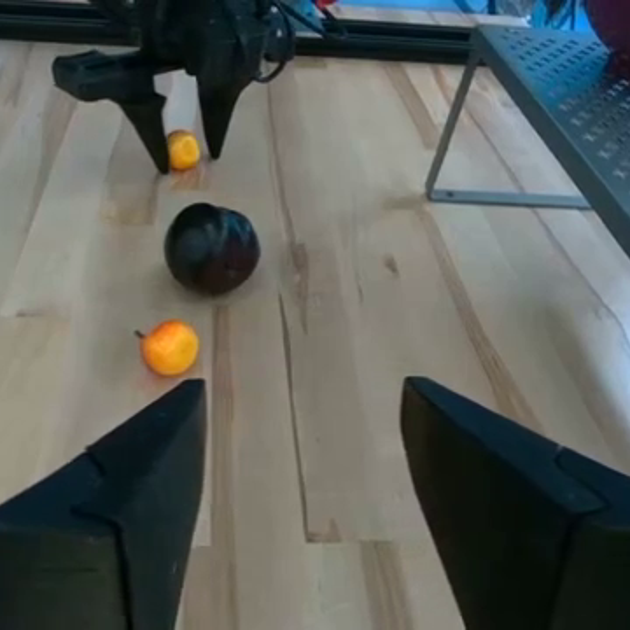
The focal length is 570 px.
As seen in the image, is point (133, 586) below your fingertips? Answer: Yes
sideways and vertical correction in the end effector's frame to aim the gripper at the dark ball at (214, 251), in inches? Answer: 1.5 inches to the left, 1.1 inches down
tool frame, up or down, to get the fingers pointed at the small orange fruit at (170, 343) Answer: Down
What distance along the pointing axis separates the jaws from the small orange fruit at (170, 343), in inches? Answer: ~7.6 inches
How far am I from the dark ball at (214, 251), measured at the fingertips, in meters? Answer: ~0.242 meters
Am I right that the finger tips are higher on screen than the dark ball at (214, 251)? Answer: No
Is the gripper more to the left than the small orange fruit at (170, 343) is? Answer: No
